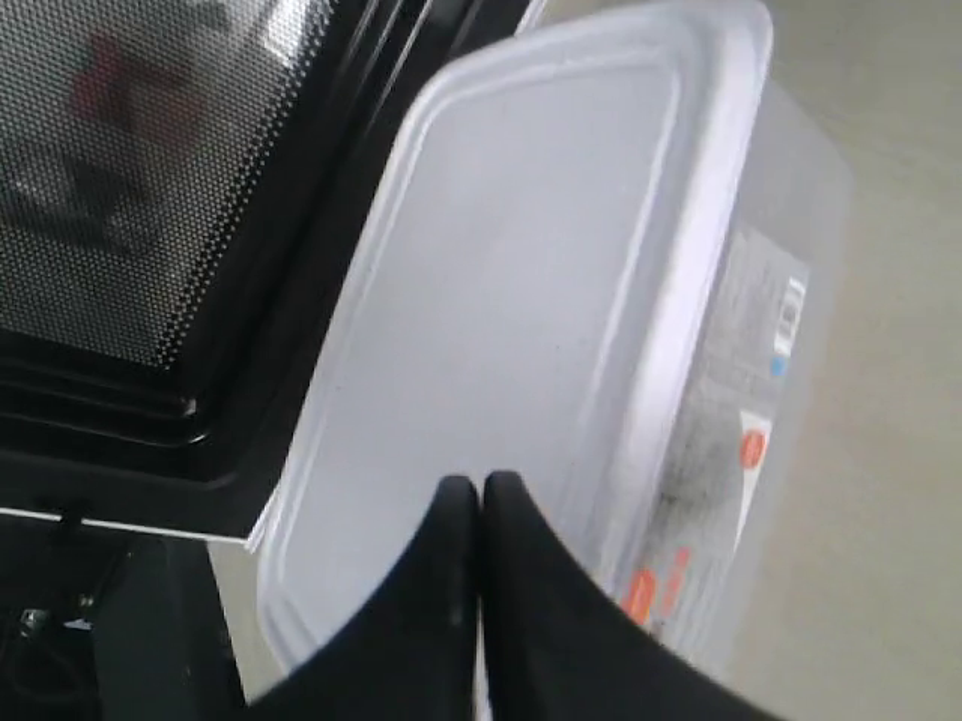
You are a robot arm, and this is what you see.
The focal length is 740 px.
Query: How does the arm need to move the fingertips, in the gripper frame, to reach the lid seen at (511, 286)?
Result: For the jaws to reach the lid seen at (511, 286), they need to travel 9 mm right, 19 mm up and 70 mm forward.
